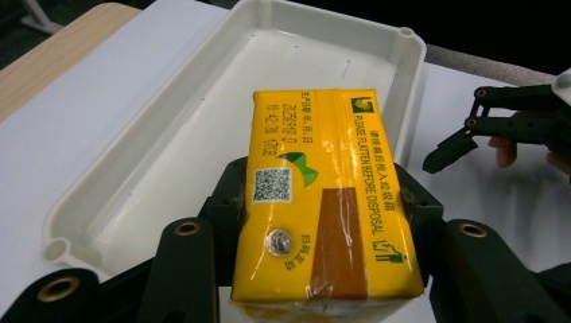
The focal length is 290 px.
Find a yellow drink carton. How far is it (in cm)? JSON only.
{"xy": [326, 202], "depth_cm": 7.9}
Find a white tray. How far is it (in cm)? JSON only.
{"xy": [169, 141], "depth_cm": 26.8}
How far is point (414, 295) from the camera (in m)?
0.067
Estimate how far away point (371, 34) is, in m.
0.317
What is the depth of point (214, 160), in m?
0.258
